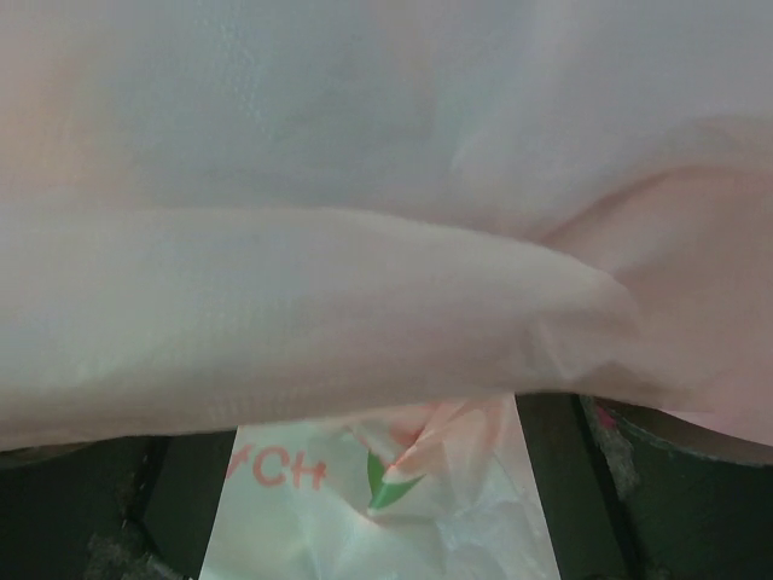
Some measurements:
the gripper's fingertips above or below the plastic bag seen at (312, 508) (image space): above
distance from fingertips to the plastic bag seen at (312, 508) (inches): 2.5
